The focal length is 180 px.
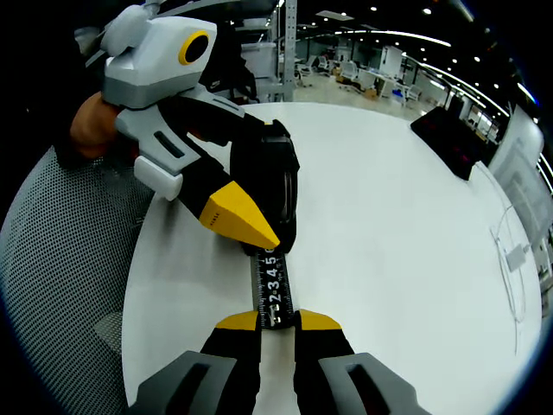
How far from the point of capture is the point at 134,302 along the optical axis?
0.12 meters

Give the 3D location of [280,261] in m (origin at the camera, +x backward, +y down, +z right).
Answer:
(-0.138, 0.032, 0.002)

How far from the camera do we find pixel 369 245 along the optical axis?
0.535ft

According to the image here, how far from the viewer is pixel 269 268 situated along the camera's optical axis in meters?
0.13

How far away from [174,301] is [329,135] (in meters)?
0.33

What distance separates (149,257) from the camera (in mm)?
151

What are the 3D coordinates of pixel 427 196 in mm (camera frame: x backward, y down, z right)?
(-212, -36, 231)

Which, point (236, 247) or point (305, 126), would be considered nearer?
point (236, 247)

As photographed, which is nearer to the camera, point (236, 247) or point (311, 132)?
point (236, 247)

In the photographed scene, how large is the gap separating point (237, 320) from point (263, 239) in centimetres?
5.2

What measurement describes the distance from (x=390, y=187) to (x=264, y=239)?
203 mm

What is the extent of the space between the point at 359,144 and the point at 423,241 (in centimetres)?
19.6

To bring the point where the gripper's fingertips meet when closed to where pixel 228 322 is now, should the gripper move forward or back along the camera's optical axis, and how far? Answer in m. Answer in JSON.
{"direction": "back", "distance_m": 0.042}

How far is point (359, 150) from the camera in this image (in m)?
0.27

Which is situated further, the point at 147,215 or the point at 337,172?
the point at 337,172

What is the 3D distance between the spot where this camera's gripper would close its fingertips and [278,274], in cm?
2.2

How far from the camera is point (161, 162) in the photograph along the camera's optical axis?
3.28 inches

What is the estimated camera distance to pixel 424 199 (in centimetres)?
20.8

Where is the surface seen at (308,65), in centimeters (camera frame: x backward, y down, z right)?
(-297.4, -346.2, 69.1)

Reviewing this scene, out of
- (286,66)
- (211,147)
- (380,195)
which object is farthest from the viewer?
(286,66)

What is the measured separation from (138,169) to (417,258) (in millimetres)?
254

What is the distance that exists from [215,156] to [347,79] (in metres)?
4.16

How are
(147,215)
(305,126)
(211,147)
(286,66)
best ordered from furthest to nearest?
(286,66), (305,126), (211,147), (147,215)

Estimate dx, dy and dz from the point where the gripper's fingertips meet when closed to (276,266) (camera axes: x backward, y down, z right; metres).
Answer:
(-0.010, -0.026, -0.006)

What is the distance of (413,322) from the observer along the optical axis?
114 millimetres

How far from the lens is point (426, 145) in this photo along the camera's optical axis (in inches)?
13.16

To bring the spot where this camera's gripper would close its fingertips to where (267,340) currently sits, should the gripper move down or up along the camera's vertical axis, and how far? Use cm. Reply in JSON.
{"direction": "down", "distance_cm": 2.8}
